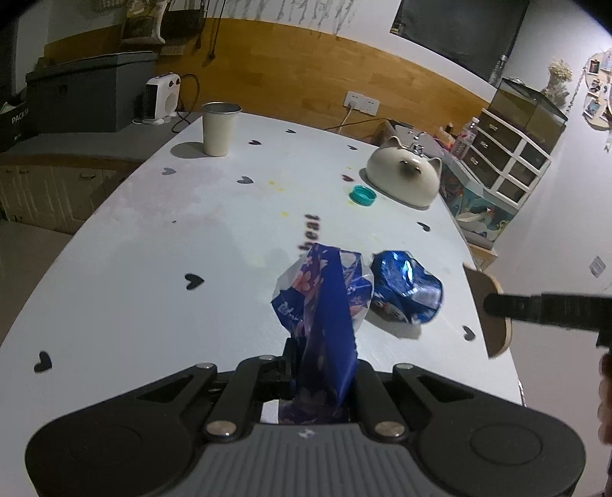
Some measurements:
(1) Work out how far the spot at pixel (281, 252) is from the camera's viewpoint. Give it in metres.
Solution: Somewhere near 0.400m.
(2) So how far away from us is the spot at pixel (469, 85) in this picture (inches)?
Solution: About 41.6in from the camera.
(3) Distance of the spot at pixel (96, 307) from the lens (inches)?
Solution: The spot at pixel (96, 307) sits about 10.5in away.
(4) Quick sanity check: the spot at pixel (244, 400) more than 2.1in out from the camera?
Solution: yes
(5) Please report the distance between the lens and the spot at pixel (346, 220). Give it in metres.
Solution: Somewhere near 0.494m.
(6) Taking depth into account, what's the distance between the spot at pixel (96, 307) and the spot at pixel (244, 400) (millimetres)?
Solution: Roughly 297mm.
